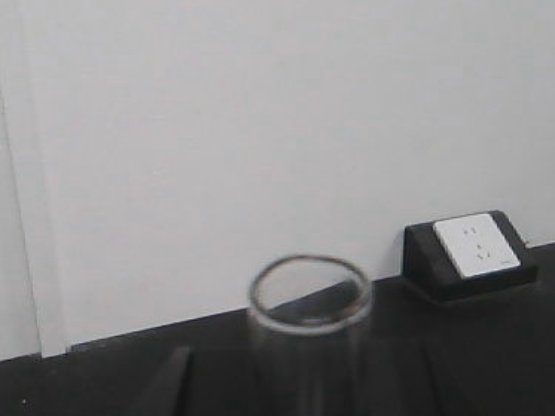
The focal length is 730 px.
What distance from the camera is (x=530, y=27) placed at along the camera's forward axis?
2.963 ft

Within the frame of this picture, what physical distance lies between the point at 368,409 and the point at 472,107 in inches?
33.68

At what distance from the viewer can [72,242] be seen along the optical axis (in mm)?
772

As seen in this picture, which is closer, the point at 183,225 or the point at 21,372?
the point at 21,372

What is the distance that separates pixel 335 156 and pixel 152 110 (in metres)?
0.224

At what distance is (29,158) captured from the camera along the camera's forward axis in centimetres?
72.5

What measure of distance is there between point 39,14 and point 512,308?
602mm

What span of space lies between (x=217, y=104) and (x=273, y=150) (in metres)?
0.085

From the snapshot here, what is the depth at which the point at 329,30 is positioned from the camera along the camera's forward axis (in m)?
0.804

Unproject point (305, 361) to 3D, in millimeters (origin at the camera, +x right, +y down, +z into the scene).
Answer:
(4, 20, 96)

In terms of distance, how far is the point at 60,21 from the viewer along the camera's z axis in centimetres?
69.9

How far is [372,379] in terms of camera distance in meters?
0.103

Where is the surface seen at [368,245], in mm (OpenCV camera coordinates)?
(114, 48, 917)

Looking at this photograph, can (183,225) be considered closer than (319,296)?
No

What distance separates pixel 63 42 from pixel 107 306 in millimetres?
286

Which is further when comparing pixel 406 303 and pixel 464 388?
pixel 406 303

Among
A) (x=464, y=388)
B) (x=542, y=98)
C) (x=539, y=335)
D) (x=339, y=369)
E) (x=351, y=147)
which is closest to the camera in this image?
(x=339, y=369)

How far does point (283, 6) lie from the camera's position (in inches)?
30.58

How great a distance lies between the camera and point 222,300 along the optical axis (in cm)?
86.3

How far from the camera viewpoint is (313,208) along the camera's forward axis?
0.870 m

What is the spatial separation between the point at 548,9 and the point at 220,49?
1.398 ft

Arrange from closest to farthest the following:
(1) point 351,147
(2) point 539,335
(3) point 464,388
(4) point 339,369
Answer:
(4) point 339,369, (3) point 464,388, (2) point 539,335, (1) point 351,147

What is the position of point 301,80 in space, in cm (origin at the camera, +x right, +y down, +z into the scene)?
(2.7, -14.1, 81.1)
